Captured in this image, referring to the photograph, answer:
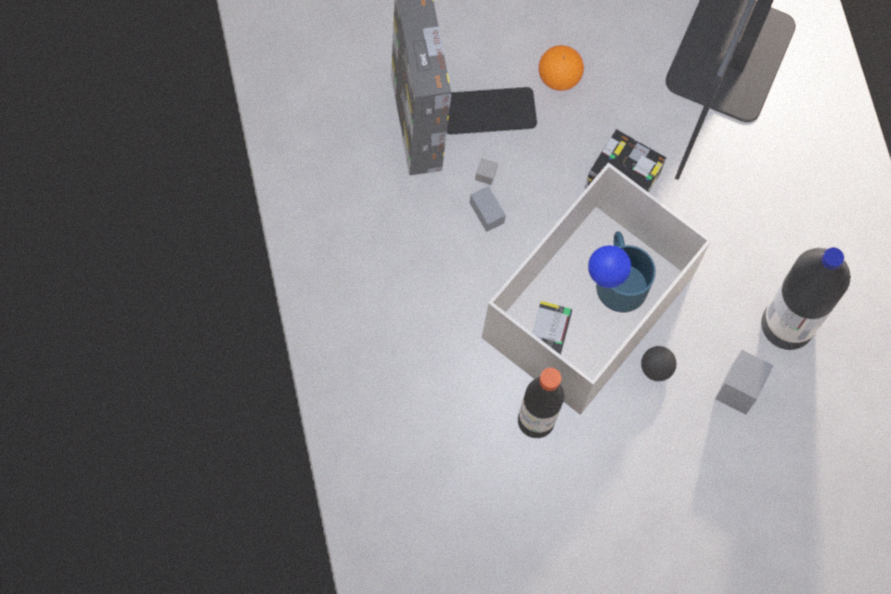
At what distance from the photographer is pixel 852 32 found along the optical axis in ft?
13.060

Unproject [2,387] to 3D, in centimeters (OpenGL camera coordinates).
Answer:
(-84.7, -17.3, -364.2)

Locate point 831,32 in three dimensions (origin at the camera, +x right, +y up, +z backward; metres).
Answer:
(0.657, 0.450, -3.245)

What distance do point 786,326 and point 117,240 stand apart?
142.5 centimetres

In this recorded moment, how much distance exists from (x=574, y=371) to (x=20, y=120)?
1505 mm

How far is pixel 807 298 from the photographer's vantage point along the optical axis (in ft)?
9.308

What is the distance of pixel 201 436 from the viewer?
3.629m

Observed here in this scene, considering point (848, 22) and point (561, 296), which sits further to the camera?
point (848, 22)

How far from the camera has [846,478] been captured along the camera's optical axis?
2.987 m

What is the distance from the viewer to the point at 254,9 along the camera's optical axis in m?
3.209

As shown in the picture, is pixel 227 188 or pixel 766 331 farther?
pixel 227 188

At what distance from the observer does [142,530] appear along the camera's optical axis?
356.4cm

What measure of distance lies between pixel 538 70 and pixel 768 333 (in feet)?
1.895

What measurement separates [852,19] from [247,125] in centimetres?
148.7

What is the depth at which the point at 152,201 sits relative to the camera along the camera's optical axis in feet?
12.410

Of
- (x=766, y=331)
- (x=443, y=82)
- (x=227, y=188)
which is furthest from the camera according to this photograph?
(x=227, y=188)

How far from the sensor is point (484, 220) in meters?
3.072
